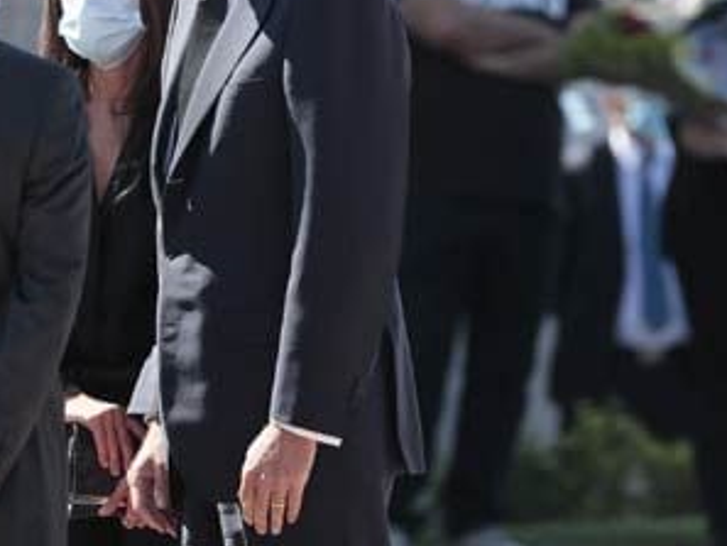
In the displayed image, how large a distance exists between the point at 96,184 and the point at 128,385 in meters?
0.39

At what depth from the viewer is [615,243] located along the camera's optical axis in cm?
3290

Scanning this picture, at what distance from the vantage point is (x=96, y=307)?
14.5 metres

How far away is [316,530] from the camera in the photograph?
13.0 meters

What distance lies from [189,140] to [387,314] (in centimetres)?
46

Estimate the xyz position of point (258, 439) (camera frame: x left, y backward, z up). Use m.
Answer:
(0.18, -12.91, -0.28)

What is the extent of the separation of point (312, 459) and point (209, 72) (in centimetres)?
76

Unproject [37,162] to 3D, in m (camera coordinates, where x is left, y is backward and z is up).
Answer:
(0.53, -12.55, 0.18)

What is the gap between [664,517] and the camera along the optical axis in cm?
2890

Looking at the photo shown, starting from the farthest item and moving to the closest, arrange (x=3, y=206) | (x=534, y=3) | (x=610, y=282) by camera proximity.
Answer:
(x=610, y=282) > (x=534, y=3) > (x=3, y=206)

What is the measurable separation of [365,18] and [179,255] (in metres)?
0.59

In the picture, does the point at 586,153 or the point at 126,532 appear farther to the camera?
the point at 586,153

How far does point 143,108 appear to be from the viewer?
572 inches

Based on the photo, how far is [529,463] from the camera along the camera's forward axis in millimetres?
29321

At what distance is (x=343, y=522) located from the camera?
13.1m

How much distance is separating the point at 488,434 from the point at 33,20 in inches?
150

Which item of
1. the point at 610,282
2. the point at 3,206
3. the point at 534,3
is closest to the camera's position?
the point at 3,206

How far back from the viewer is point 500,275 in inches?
966

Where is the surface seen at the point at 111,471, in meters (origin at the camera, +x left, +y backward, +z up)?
(0.46, -14.14, -0.36)

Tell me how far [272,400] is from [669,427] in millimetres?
20408

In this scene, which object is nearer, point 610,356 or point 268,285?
point 268,285

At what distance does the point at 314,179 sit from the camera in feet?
41.9

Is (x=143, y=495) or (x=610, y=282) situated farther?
(x=610, y=282)
